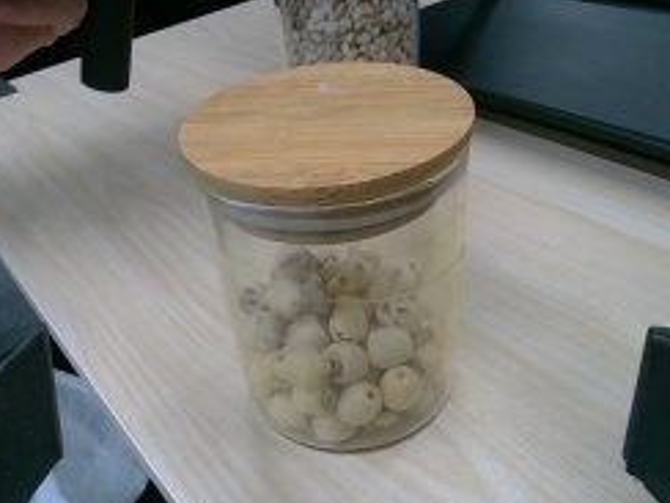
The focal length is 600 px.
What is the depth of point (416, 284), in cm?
14.6
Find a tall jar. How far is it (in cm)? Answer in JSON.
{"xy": [322, 149], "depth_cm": 13.4}
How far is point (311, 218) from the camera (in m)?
0.129
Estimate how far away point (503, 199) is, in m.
0.266
